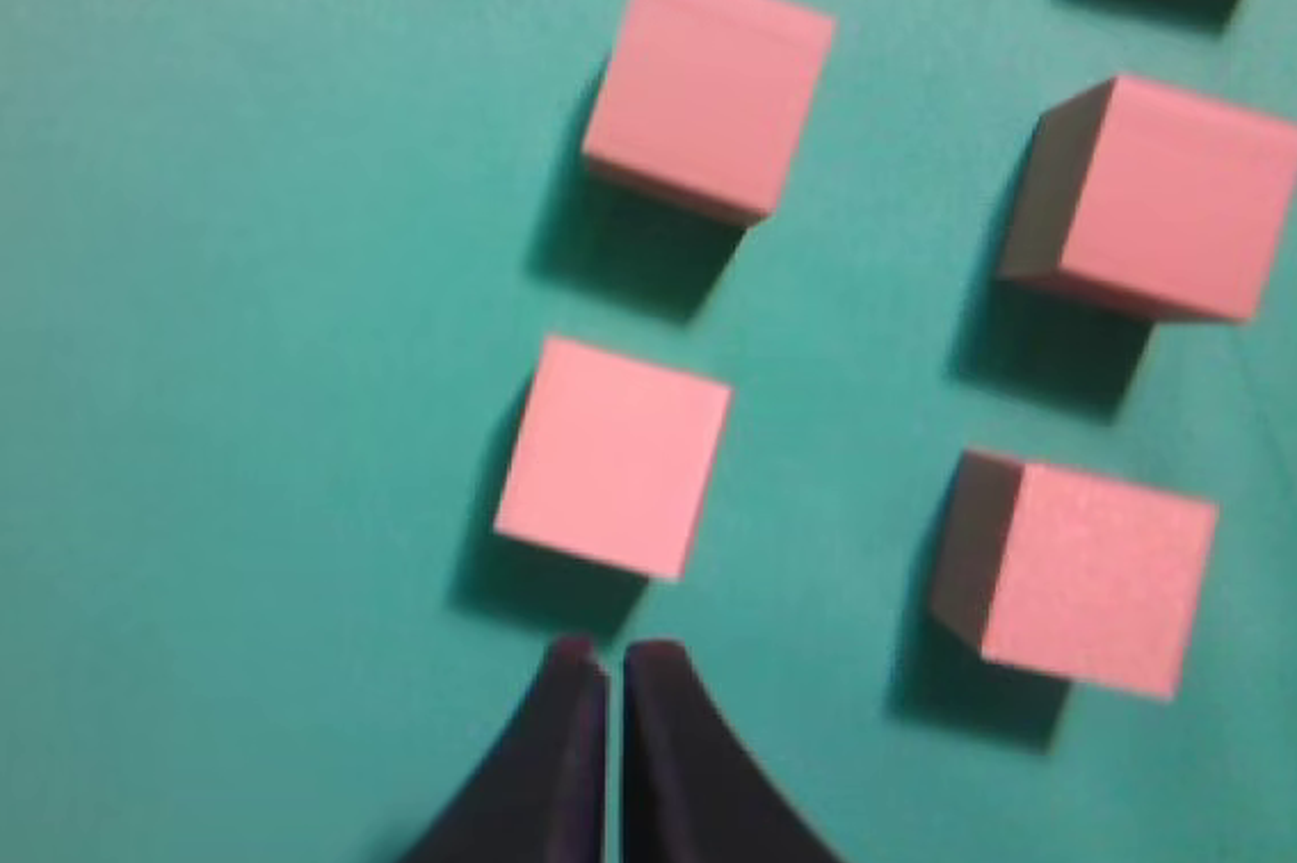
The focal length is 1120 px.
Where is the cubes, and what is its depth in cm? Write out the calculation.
Position in the image: (613, 457)
Endpoints: (585, 558), (638, 362)
Span in the image = √((638 - 585)² + (558 - 362)²) = 203 px
Real span ≈ 3.1 cm
Depth = focal length · real span / span in the image = 1120 · 3.1 / 203 = 17.1 cm
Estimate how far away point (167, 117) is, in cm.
19.8
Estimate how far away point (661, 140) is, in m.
0.166
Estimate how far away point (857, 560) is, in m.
0.199
